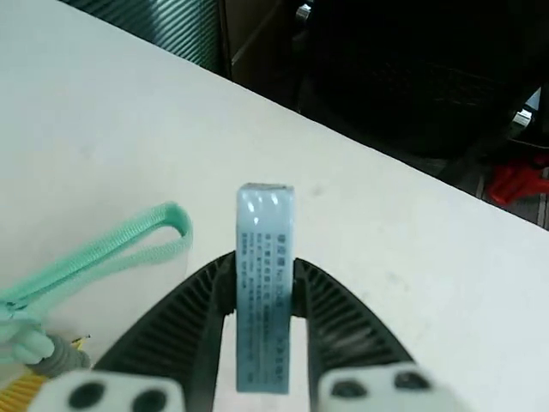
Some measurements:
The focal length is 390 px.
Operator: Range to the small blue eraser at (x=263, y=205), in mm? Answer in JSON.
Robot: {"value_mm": 124}
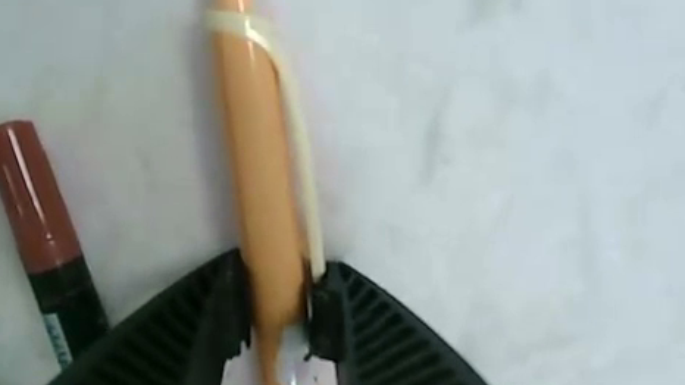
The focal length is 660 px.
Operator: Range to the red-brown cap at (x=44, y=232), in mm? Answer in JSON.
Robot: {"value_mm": 115}
